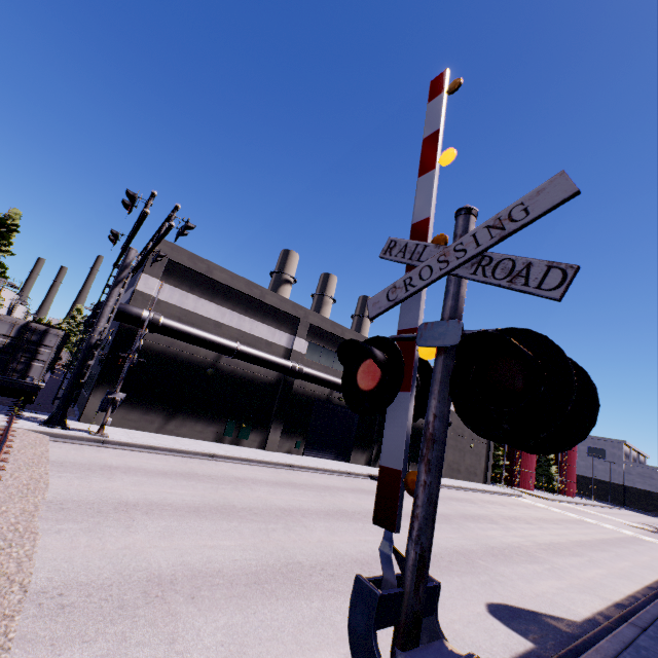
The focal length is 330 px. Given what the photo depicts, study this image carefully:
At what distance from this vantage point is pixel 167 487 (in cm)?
1066

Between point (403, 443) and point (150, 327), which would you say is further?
point (150, 327)

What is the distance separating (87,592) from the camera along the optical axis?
193 inches

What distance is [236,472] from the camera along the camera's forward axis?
1539 cm

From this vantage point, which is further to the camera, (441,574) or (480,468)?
(480,468)

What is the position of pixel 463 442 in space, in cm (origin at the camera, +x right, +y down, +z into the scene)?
(1612, 1365, 3953)

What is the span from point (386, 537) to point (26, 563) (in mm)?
6131

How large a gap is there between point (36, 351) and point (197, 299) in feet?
27.1

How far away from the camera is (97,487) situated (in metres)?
9.18

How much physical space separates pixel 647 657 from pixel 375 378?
9.24m

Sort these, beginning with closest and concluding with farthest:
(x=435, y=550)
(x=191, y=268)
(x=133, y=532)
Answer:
1. (x=133, y=532)
2. (x=435, y=550)
3. (x=191, y=268)

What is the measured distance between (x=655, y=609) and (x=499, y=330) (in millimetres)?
13707

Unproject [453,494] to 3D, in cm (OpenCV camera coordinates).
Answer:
(1024, 1353, 2697)

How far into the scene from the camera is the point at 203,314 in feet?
69.4

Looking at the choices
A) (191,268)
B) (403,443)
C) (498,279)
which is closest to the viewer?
(498,279)

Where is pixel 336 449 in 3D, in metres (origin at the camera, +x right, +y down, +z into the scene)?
(0.65, 10.16, 27.67)

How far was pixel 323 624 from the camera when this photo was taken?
5.53 meters

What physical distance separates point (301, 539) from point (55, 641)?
240 inches

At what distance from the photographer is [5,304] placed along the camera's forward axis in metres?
58.8

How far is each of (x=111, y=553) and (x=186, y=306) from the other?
1622 centimetres

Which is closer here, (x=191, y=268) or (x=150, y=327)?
(x=150, y=327)

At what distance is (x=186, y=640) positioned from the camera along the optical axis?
446cm

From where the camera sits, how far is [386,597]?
2193mm
